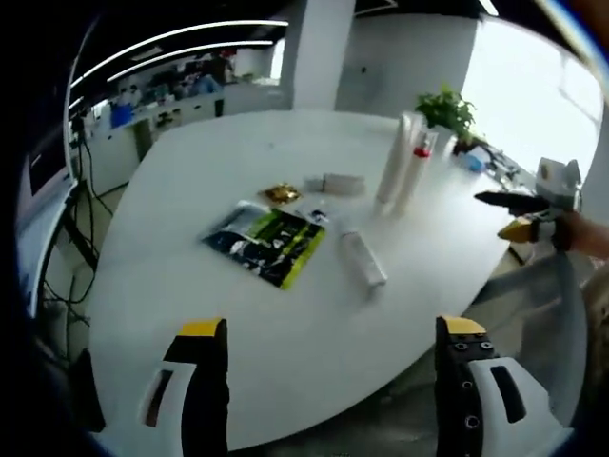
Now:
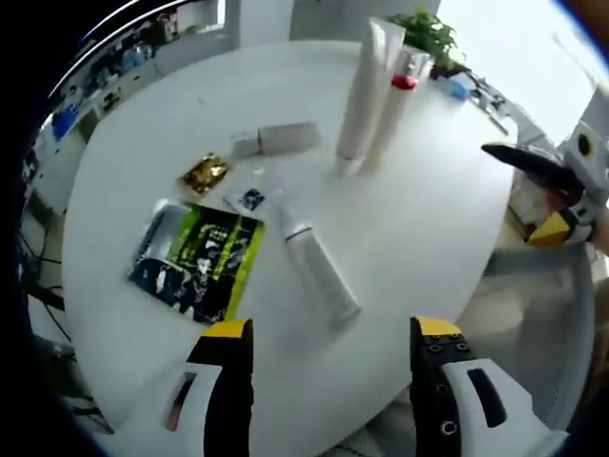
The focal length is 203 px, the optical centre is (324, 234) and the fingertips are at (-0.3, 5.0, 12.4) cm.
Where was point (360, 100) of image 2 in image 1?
[394, 164]
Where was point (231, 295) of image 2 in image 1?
[293, 266]
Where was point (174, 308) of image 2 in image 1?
[243, 266]
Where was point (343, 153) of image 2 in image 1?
[380, 198]
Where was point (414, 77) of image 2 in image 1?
[429, 149]
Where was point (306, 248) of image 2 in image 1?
[354, 242]
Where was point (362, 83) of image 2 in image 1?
[396, 152]
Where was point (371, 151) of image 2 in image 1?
[399, 200]
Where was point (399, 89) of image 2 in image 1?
[418, 156]
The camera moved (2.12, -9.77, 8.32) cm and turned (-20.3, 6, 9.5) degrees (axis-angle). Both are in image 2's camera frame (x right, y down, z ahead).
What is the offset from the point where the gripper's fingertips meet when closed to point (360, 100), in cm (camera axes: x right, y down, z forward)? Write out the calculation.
Same point in image 1: (394, 164)
Lens distortion: too large to triangulate
Estimated depth ≈ 14.7 cm
Right of the camera ≈ 3.1 cm
Down from the camera ≈ -11.7 cm
From the fingertips = (right, down, depth) − fingertips = (3.1, -11.7, 14.7) − (-0.3, 5.0, 12.4) = (3.4, -16.7, 2.3) cm
Between the fingers? no
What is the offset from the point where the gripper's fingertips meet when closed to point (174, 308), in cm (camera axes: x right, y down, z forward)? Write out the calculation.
Same point in image 1: (243, 266)
Lens distortion: too large to triangulate
Estimated depth ≈ 14.7 cm
Right of the camera ≈ -14.6 cm
Down from the camera ≈ 7.3 cm
From the fingertips = (right, down, depth) − fingertips = (-14.6, 7.3, 14.7) − (-0.3, 5.0, 12.4) = (-14.3, 2.3, 2.3) cm
Between the fingers? no
